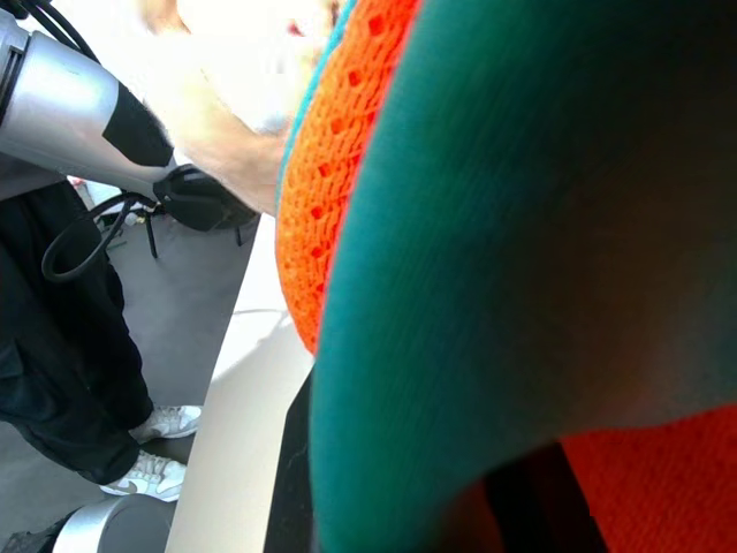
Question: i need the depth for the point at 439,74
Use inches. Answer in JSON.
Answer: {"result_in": 1.8}

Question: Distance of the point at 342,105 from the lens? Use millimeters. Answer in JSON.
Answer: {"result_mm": 61}

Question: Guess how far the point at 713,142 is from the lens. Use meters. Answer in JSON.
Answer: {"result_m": 0.052}

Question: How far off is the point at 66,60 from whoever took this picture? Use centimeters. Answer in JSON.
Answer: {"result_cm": 24.0}

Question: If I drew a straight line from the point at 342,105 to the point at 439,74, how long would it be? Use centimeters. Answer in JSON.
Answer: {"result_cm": 1.9}

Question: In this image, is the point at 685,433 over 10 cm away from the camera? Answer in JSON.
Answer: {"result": false}

